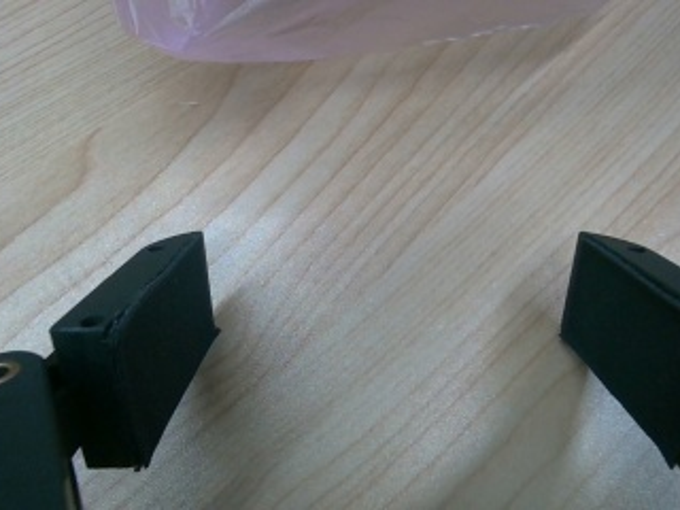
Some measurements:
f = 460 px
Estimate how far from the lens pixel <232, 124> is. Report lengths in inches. Its depth is about 5.1 in.
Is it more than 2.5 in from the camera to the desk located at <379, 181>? Yes
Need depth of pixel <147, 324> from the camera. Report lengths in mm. It's 70 mm away.
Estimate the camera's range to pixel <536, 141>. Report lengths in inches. The camera is 5.0 in from pixel <536, 141>.
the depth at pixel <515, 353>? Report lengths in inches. Pixel <515, 353> sits about 3.9 in away.
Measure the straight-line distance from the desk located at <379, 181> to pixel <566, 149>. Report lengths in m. Close to 0.053 m.
